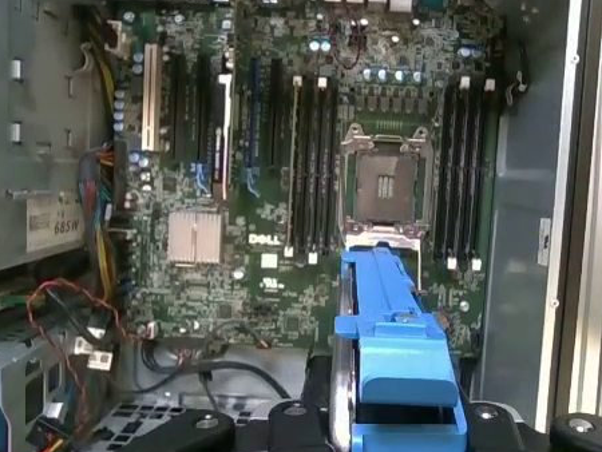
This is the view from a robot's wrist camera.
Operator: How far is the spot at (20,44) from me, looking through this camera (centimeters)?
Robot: 33.7 centimeters.
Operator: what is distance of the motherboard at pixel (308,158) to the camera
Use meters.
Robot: 0.448 meters.
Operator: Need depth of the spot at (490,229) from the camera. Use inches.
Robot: 17.6 inches.
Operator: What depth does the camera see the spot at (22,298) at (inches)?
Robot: 16.0 inches.
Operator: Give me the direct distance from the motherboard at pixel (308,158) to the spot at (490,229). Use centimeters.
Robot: 16.7 centimeters.
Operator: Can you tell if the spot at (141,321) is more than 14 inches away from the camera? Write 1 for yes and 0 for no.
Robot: 1
